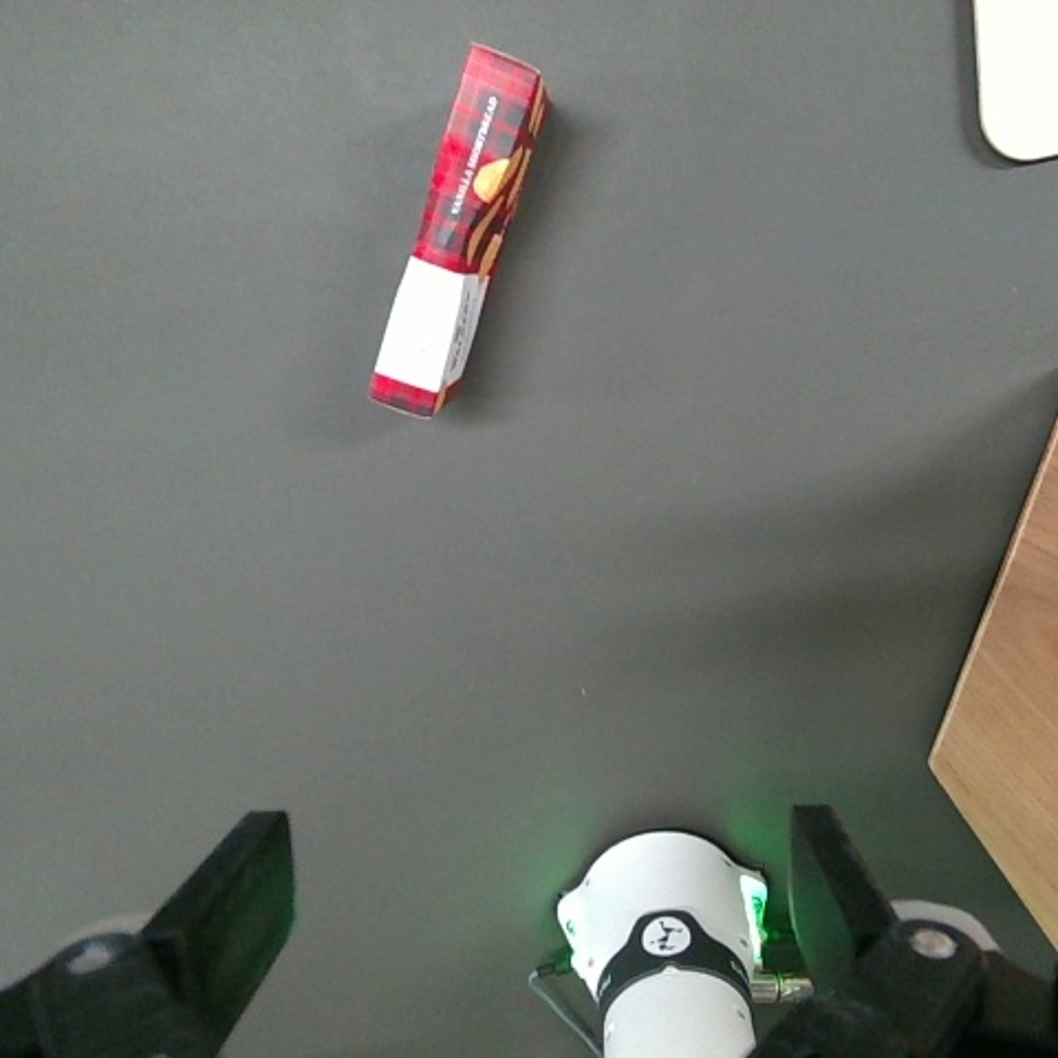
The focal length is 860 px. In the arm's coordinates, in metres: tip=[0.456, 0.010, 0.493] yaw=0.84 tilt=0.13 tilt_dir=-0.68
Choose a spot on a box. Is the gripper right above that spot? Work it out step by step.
Box: pixel (501, 100)
Spot straight below the gripper: (573, 414)
Offset right in the image ~ -0.035 m
Offset up in the image ~ 0.194 m
Image right, in the arm's axes = (cos(yaw), sin(yaw)) = (cos(0.84), sin(0.84)) = (0.667, 0.745)
Image up, in the arm's axes = (-sin(yaw), cos(yaw)) = (-0.745, 0.667)
Move = offset right * image right + offset up * image up = -0.035 * (0.667, 0.745) + 0.194 * (-0.745, 0.667) = (-0.168, 0.103) m
Target = tip + move = (0.456, 0.010) + (-0.168, 0.103) = (0.288, 0.113) m
Length of the move = sqrt((-0.168)**2 + 0.103**2) = 0.197 m
Lined up (within 0.02 m)? 0.197 >= 0.02, so no
